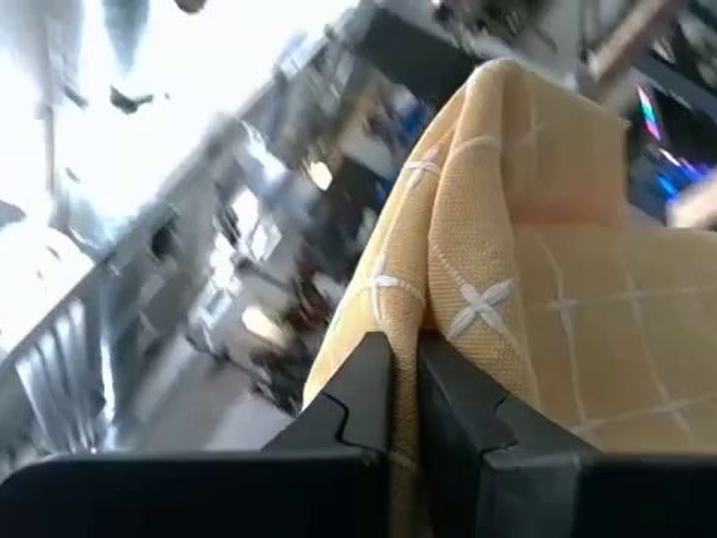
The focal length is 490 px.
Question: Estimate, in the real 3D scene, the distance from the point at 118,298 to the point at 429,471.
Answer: The real-world distance between the point at 118,298 and the point at 429,471 is approximately 16.1 ft.

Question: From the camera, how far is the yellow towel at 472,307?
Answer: The depth of the yellow towel at 472,307 is 0.3 ft.

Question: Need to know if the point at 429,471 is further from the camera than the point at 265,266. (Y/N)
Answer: N

